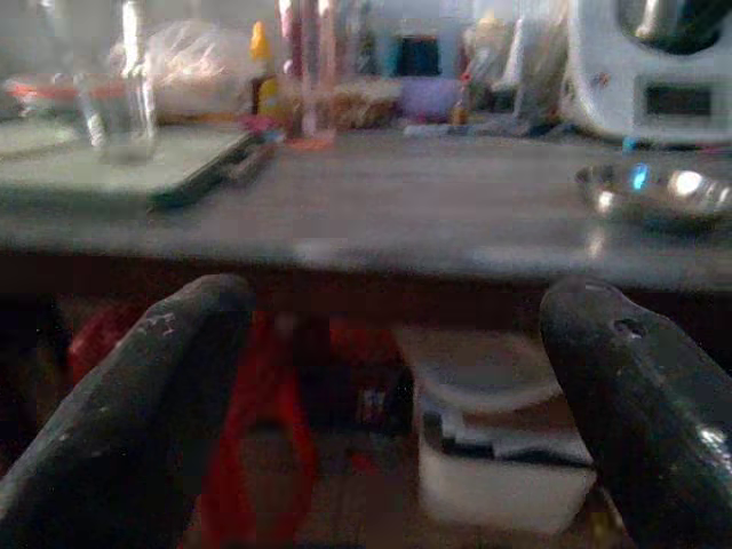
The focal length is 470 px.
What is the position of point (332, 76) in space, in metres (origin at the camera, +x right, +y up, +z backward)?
(-0.057, 0.275, -0.636)

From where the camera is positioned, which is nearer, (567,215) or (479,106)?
(567,215)

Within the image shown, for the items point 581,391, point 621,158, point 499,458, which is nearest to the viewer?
point 581,391

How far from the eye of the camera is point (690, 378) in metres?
0.063

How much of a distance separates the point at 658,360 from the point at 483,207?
38.8cm

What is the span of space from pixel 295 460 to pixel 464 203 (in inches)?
28.58

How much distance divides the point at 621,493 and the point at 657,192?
45.9cm

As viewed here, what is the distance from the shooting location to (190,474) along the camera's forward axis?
72 mm

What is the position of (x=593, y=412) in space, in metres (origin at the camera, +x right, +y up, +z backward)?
(0.037, -0.023, -0.079)

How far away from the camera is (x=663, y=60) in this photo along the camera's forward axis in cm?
67.3

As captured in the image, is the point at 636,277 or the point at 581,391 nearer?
the point at 581,391

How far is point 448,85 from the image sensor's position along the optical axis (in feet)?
2.480

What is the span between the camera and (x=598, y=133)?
0.689 m

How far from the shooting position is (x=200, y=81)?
640 mm

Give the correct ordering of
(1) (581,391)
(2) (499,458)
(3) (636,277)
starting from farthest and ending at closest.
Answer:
(2) (499,458)
(3) (636,277)
(1) (581,391)

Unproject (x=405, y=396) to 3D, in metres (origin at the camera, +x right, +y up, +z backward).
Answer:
(0.070, -0.263, -1.005)

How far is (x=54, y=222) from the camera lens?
1.276 ft

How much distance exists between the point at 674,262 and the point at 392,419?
0.781 meters

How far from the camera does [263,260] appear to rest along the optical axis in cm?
36.2

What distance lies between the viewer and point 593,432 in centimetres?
7.9

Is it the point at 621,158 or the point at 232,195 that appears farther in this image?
the point at 621,158

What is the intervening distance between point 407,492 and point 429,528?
81mm

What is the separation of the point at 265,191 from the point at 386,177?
134mm
